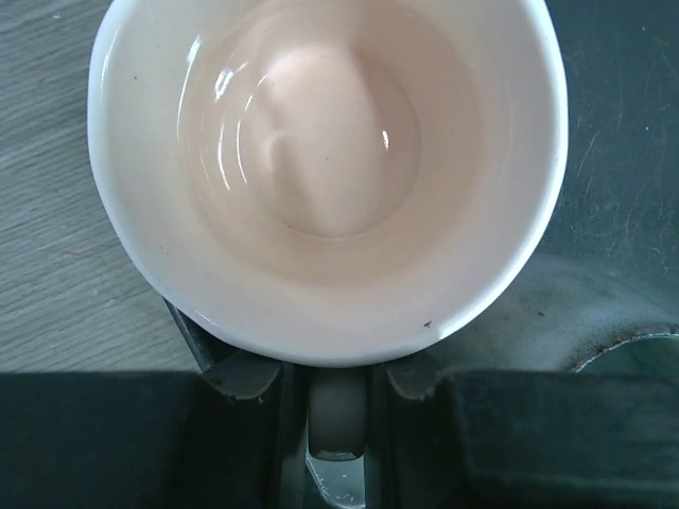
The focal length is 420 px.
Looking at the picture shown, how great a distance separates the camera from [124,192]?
88 mm

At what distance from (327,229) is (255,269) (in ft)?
0.173

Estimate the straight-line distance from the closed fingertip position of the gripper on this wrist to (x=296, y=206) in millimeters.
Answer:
39

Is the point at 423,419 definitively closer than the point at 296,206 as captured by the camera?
Yes

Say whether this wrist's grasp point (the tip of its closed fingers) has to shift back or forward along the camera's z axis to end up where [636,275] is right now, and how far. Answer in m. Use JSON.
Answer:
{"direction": "forward", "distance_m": 0.067}

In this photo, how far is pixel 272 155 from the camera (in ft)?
0.502

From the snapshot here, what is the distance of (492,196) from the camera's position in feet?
0.350

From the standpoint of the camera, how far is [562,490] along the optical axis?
29mm

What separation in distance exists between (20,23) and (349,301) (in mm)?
142

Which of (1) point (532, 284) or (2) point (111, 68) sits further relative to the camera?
(1) point (532, 284)

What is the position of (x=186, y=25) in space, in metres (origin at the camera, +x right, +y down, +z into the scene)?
(-0.036, -0.054, 0.096)

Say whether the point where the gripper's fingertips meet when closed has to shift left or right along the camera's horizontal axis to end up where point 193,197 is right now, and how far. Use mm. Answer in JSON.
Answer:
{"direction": "left", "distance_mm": 36}

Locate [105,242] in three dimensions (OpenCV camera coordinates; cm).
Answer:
(-8.8, -0.5, 15.6)

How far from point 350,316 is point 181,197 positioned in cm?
5.2

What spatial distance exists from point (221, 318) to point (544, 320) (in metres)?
0.090

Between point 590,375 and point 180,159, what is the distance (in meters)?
0.101

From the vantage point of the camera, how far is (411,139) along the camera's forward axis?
0.147m

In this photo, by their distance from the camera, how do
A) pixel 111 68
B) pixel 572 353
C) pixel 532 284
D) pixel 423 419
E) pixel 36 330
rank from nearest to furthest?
1. pixel 423 419
2. pixel 111 68
3. pixel 572 353
4. pixel 532 284
5. pixel 36 330

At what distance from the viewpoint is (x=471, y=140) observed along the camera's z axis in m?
0.112

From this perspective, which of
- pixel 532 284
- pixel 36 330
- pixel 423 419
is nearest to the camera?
pixel 423 419

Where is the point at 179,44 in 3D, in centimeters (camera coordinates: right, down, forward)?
(-3.8, -5.0, 9.7)

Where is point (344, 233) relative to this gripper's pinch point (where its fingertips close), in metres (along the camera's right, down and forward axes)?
(0.004, -0.025, 0.010)

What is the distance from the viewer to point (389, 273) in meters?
0.120

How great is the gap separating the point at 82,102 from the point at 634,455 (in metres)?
0.174

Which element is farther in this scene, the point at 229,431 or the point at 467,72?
the point at 467,72

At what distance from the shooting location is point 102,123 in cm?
8.5

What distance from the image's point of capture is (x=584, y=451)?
0.031 meters
